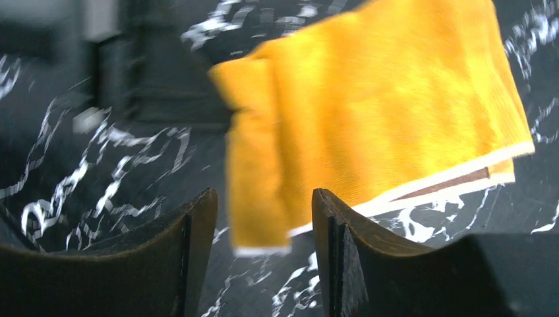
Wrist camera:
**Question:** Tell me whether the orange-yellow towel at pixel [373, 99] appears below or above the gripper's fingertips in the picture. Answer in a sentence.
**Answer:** The orange-yellow towel at pixel [373, 99] appears above the gripper's fingertips in the picture.

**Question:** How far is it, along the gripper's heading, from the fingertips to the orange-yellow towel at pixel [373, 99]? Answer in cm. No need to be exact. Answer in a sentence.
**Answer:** The fingertips would draw level with the orange-yellow towel at pixel [373, 99] after a forward move of 7 centimeters.

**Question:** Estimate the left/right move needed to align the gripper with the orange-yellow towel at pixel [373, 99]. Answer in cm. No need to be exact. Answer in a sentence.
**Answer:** I need to move sideways to line up with the orange-yellow towel at pixel [373, 99], and the move is 7 centimeters right.

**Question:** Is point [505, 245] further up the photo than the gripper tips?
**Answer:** No.

